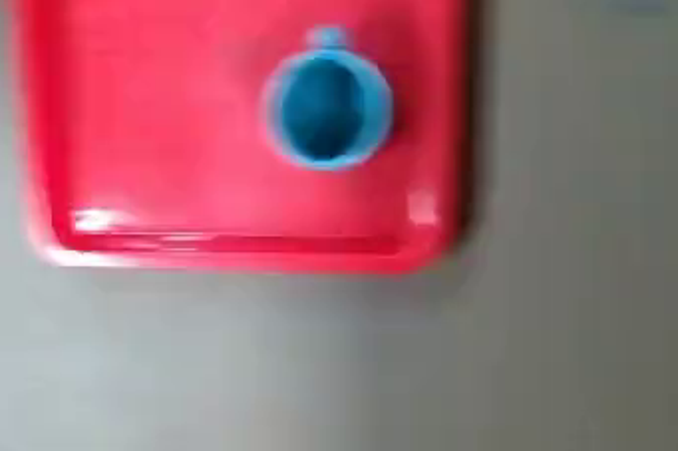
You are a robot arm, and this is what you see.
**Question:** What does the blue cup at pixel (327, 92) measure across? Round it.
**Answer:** 0.08 m

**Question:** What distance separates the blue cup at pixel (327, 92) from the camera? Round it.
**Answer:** 0.55 m

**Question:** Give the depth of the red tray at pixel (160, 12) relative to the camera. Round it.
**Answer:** 0.59 m

